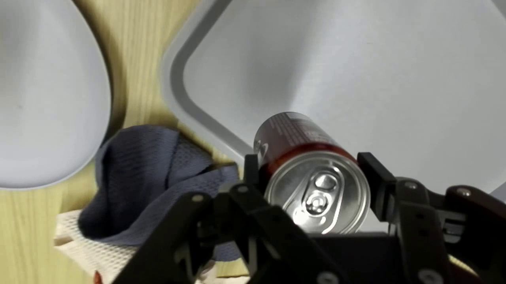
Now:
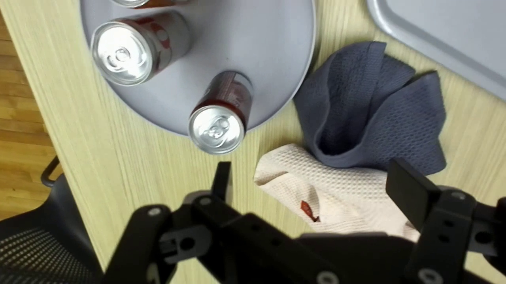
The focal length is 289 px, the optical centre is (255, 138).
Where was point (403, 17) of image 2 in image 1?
[203, 109]
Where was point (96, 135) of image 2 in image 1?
out of view
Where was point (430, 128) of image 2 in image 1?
hidden
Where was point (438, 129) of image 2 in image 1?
hidden
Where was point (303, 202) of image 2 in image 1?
[97, 272]
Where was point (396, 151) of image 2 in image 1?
hidden
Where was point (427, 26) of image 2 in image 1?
[226, 122]
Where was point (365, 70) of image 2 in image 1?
[159, 152]
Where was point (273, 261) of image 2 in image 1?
on the gripper
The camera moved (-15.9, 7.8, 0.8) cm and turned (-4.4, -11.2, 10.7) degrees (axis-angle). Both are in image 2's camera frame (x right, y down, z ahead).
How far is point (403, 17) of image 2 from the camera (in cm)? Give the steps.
Match in image 1: (203, 109)
Lens distortion: small
Without the rotation = (203, 109) rotated by (4.4, 11.2, -10.7) degrees = (253, 92)
Parallax in x = 253 - 403 = -150 px
Pixels from centre = 253 - 255 = -2 px
Depth = (focal length * move right - pixels from centre * move ahead) / parallax = (289 * (-15.9) - (-2) * 0.8) / (-150) = (-4595.1 - (-1.6)) / (-150) = -4593.5 / (-150) = 30.6 cm
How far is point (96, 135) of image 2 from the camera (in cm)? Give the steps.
Match in image 1: out of view, so can't triangulate
Depth by eye: about 41.8 cm
